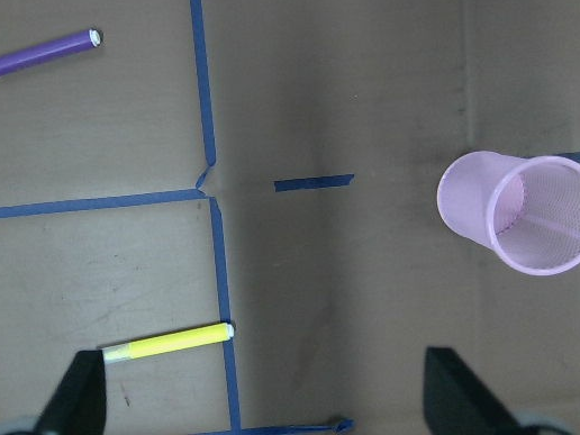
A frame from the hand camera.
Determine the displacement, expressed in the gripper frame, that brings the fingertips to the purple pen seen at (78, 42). 14 centimeters to the left, 14 centimeters up and 31 centimeters forward, gripper frame.
